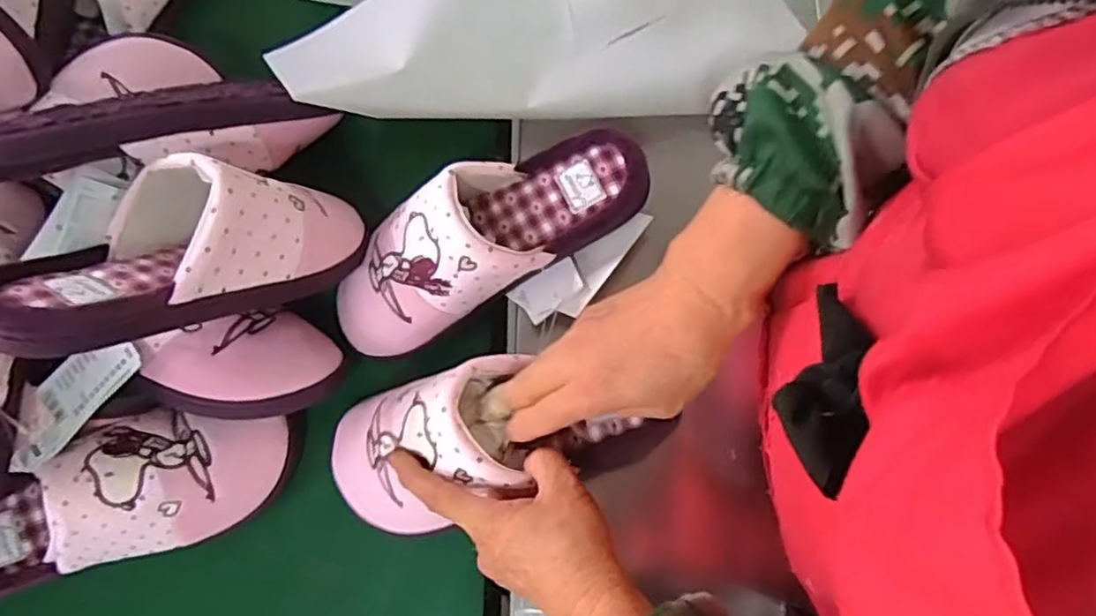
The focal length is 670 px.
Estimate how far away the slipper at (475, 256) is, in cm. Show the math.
Edge pixels: (339, 325), (638, 144)
Real size across the line of sight: about 24.1 cm
Size in the image = sqrt((638 - 339)^2 + (325 - 144)^2) = 350 px
Distance from the camera = focal length * real size / size in the image = 670 * 24.1 / 350 = 46.1 cm
